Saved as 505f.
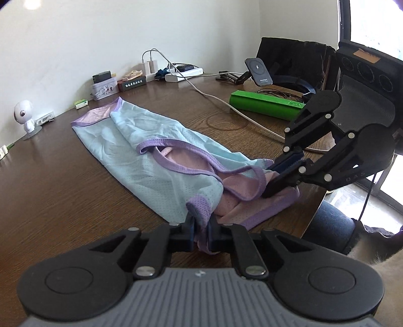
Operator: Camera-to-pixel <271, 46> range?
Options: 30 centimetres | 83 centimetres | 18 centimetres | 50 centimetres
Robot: 83 centimetres
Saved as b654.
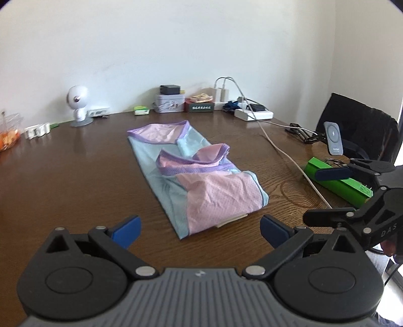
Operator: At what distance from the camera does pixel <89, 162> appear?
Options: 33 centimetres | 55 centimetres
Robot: 33 centimetres
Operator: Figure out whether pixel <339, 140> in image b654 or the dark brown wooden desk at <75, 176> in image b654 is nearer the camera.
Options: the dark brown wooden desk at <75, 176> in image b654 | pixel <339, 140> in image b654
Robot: the dark brown wooden desk at <75, 176> in image b654
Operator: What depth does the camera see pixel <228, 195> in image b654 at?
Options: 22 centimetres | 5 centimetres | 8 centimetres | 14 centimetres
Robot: 22 centimetres
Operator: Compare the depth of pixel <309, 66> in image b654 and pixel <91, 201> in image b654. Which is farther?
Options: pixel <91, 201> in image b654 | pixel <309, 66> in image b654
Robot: pixel <309, 66> in image b654
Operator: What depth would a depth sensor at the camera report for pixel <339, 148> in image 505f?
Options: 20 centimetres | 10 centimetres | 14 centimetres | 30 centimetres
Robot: 14 centimetres
